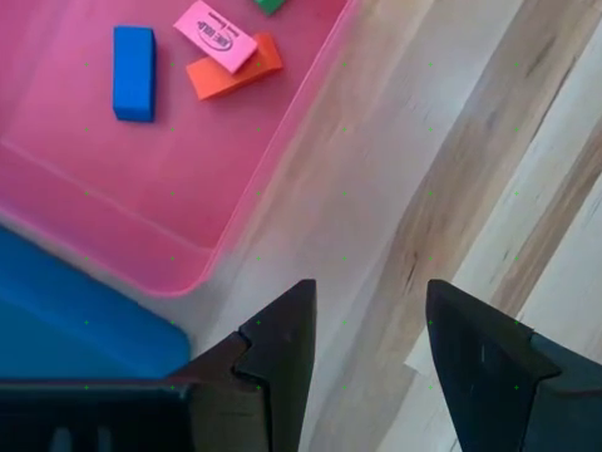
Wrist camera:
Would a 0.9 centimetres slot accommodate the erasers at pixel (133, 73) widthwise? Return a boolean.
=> False
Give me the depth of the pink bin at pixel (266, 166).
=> About 23.1 centimetres.
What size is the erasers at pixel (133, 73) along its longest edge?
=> About 5.0 centimetres.
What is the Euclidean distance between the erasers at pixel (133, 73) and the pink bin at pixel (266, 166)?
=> About 8.6 centimetres.
